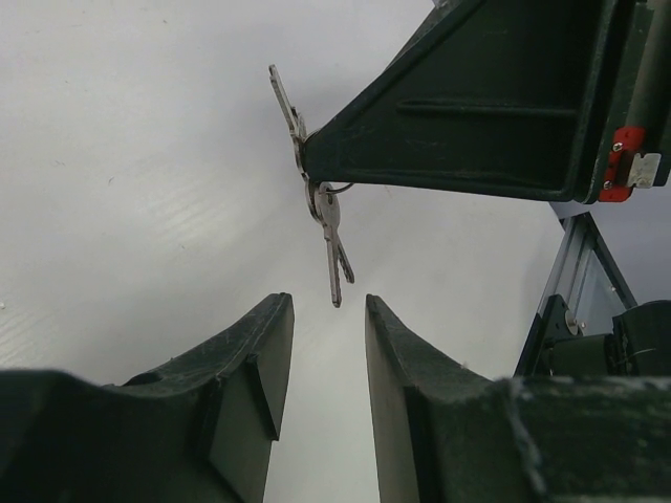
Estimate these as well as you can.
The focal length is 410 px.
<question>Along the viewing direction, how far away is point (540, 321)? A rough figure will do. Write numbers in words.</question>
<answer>forty-five centimetres</answer>
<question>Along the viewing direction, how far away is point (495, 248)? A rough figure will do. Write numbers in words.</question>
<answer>forty-three centimetres</answer>
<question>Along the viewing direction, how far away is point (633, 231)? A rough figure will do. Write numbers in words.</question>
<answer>fifty-nine centimetres</answer>
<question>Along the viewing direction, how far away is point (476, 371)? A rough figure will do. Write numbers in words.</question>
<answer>thirty-five centimetres</answer>
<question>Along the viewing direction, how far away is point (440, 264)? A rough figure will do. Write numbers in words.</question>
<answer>thirty-six centimetres</answer>
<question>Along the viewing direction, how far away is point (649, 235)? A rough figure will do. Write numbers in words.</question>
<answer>fifty-eight centimetres</answer>
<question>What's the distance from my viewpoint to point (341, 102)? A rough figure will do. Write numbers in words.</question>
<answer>thirty-four centimetres</answer>
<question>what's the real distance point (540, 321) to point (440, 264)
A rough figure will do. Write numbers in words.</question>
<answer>seventeen centimetres</answer>
